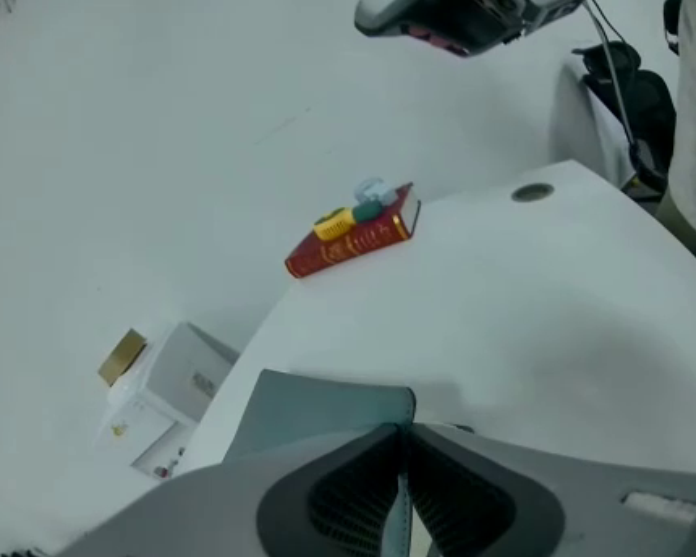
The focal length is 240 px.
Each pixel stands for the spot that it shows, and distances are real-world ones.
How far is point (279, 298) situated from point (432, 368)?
2.035ft

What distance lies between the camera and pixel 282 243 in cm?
69.8

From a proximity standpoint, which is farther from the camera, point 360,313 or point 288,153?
point 288,153

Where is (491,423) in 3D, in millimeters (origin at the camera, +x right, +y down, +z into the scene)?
(93, 98, 129)

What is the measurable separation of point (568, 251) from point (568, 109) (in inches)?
24.78

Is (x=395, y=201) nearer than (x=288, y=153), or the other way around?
(x=395, y=201)

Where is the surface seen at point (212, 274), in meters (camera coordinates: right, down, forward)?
(-0.379, -0.015, 0.671)

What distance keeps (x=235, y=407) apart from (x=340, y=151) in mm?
641

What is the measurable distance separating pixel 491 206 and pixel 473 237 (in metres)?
0.094

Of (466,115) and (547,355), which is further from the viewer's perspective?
(466,115)

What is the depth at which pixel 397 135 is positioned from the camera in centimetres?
63.3

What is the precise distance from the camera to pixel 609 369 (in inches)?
3.87

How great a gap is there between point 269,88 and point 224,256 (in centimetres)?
45.3

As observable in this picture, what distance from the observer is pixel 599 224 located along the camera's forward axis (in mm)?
189

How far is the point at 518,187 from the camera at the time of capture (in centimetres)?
35.2

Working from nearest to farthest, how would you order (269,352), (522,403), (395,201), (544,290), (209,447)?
(522,403), (544,290), (209,447), (269,352), (395,201)

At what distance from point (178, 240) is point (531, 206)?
790 mm

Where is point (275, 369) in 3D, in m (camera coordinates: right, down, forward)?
(-0.103, 0.125, 0.329)

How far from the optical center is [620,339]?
0.105 meters

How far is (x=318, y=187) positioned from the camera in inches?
26.47

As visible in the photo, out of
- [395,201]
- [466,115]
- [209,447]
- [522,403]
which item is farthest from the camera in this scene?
[466,115]

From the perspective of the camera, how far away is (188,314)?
26.81 inches

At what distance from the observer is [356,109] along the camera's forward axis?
62.1 cm
